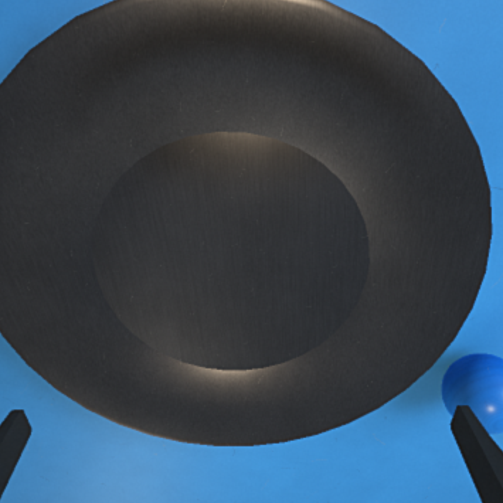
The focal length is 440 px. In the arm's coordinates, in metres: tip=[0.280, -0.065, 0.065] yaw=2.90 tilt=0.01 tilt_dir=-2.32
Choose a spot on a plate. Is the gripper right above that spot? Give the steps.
Plate: pixel (225, 213)
Spot straight below the gripper: (245, 244)
Offset right in the image ≈ -0.008 m
Offset up in the image ≈ 0.015 m
Image right, in the arm's axes = (cos(yaw), sin(yaw)) = (cos(2.90), sin(2.90)) = (-0.971, 0.239)
Image up, in the arm's axes = (-sin(yaw), cos(yaw)) = (-0.239, -0.971)
Move = offset right · image right + offset up · image up = -0.008 · (-0.971, 0.239) + 0.015 · (-0.239, -0.971) = (0.004, -0.016) m
Target = tip + move = (0.280, -0.065) + (0.004, -0.016) = (0.284, -0.081) m
Distance to move = √(0.004² + (-0.016)²) = 0.016 m
Lined up (within 0.02 m)? 0.016 < 0.02, so yes
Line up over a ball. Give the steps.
Ball: pixel (486, 391)
Spot straight below the gripper: (245, 244)
Offset right in the image ≈ 0.112 m
Offset up in the image ≈ -0.064 m
Image right, in the arm's axes = (cos(yaw), sin(yaw)) = (cos(2.90), sin(2.90)) = (-0.971, 0.239)
Image up, in the arm's axes = (-sin(yaw), cos(yaw)) = (-0.239, -0.971)
Move = offset right · image right + offset up · image up = 0.112 · (-0.971, 0.239) + (-0.064) · (-0.239, -0.971) = (-0.093, 0.089) m
Target = tip + move = (0.280, -0.065) + (-0.093, 0.089) = (0.187, 0.024) m
Distance to move = √((-0.093)² + 0.089²) = 0.129 m
Already lined up (within 0.02 m)? 0.129 ≥ 0.02, so no
